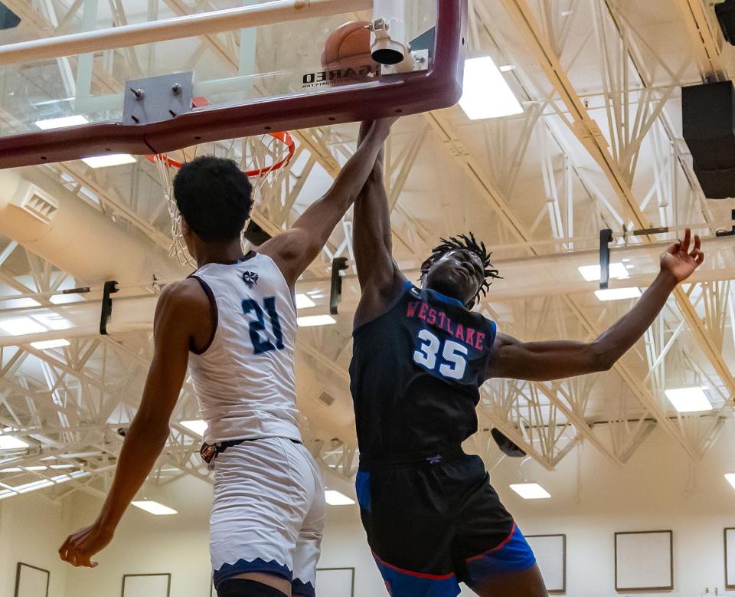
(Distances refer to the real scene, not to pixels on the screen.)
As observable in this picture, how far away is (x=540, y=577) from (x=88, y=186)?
10374 millimetres

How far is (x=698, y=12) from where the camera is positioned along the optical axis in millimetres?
10969

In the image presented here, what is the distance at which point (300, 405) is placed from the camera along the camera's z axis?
60.2 feet

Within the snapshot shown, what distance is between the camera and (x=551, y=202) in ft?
48.5

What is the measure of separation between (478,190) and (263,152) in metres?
7.00

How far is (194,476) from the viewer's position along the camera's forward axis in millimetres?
24859

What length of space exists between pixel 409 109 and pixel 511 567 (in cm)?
178

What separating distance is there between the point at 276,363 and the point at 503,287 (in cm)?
1090

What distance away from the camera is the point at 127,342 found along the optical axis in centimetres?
1911

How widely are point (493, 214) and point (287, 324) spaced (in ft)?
44.8

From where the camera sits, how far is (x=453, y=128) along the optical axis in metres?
13.0

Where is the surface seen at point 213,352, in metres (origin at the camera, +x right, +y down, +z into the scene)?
(-0.47, 0.17, 3.59)

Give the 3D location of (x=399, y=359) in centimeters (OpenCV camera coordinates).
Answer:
(12, 23, 449)

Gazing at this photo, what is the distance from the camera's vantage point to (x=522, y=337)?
59.2 feet

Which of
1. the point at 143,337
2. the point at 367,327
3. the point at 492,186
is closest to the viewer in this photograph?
the point at 367,327

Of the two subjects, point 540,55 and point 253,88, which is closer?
point 253,88

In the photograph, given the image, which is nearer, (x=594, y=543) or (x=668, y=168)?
(x=668, y=168)

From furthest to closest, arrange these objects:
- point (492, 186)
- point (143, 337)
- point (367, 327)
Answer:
1. point (143, 337)
2. point (492, 186)
3. point (367, 327)

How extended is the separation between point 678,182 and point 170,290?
13.3 m

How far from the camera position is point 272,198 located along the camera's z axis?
1457cm

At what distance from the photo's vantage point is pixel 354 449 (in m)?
23.6

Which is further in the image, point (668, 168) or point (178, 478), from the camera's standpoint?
point (178, 478)

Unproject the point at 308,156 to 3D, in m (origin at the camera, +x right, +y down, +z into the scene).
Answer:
(-0.78, -1.85, 15.30)
